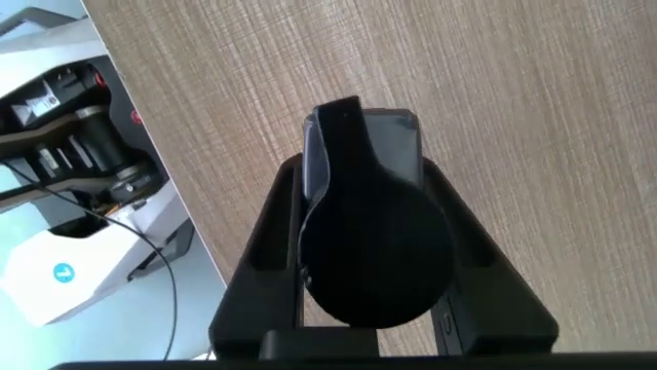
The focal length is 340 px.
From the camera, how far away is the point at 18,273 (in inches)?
29.35

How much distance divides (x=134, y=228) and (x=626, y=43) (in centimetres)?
82.8

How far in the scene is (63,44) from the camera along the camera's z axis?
2.205 ft

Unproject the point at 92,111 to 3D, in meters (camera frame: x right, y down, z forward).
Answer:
(-0.517, -0.159, 0.736)

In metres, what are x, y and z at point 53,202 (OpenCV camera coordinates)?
(-0.681, 0.047, 0.830)

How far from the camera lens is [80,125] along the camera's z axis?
73.4 cm

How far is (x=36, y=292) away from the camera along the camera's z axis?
750 mm

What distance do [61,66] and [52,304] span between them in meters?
0.525

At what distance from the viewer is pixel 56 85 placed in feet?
2.322

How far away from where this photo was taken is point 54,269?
2.440 feet

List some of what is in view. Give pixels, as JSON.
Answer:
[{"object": "jar", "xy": [372, 231]}]

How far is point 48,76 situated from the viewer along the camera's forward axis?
0.701 meters

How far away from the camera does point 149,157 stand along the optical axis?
770mm

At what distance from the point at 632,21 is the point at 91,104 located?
0.885 m

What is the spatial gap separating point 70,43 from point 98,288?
1.713ft
